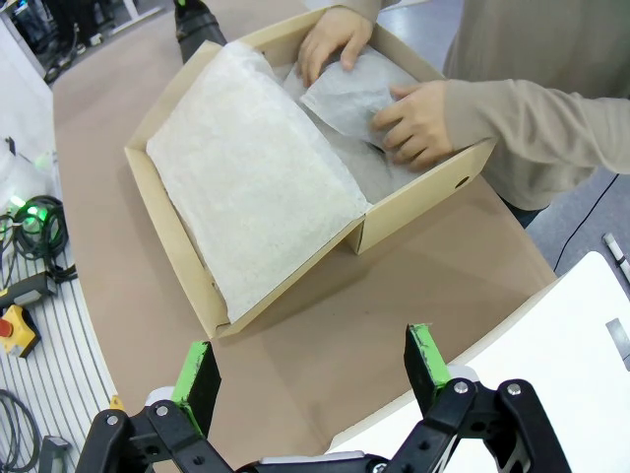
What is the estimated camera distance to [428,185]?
14.76 inches

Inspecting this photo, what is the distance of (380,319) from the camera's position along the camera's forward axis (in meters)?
0.417

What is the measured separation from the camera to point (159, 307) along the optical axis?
0.436 metres

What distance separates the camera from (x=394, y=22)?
203.2 centimetres

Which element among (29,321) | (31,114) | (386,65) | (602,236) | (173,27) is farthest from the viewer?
(31,114)

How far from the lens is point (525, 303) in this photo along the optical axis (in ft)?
1.335

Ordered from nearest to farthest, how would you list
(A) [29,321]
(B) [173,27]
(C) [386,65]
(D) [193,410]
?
(D) [193,410], (C) [386,65], (A) [29,321], (B) [173,27]

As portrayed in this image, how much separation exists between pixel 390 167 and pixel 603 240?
4.696 feet

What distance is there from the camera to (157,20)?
2.276ft

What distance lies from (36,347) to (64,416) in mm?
158

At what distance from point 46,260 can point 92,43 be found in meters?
2.503

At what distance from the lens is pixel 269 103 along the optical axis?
0.397 meters

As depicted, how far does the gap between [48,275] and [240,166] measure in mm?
504

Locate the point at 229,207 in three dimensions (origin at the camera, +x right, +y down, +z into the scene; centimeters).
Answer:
(-10.4, -4.4, 42.4)

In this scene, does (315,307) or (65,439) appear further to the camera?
(65,439)

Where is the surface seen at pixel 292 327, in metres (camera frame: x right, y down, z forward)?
(-0.027, 0.101, 0.420)

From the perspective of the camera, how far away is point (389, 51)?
0.473 m

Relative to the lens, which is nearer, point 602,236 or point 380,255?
point 380,255

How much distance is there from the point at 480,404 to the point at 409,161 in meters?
0.380

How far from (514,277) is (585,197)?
138.8cm

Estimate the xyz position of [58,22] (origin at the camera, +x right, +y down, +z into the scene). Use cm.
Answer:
(-186.6, -160.5, 173.0)

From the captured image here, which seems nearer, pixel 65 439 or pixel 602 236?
pixel 65 439

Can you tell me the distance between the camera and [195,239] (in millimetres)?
470
